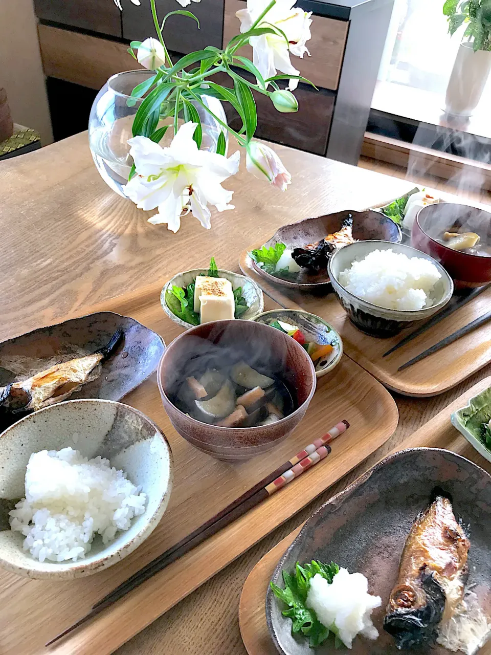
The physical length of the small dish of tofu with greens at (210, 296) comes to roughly nine centimetres.
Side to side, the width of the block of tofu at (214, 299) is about four centimetres.
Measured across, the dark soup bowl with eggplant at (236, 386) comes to twelve centimetres.
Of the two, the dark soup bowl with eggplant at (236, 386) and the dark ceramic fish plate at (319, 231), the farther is the dark ceramic fish plate.
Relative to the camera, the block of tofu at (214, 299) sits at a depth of sixty centimetres.
